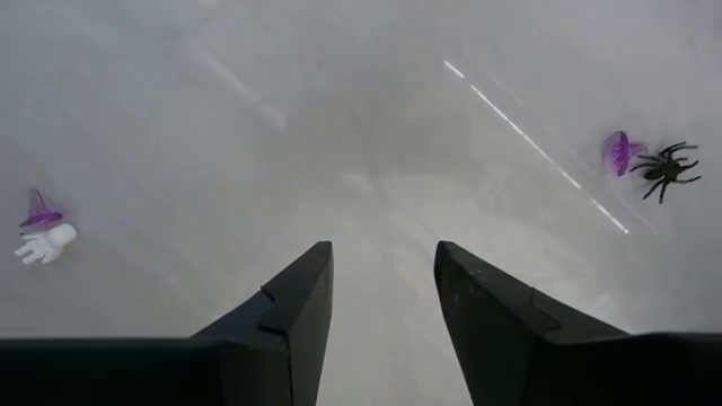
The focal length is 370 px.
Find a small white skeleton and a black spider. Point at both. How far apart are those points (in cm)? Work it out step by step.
Small white skeleton: at (46, 243), depth ≈ 21.2 cm
Black spider: at (666, 165), depth ≈ 19.8 cm
Difference across the image ≈ 35.0 cm
Depth difference = 21.2 - 19.8 = 1.4 cm
Total distance = √(difference across the image² + depth difference²) = √(35.0² + 1.4²) = 35.0 cm
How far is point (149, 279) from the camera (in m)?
0.23
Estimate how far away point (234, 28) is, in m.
0.19
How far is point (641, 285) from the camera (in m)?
0.22
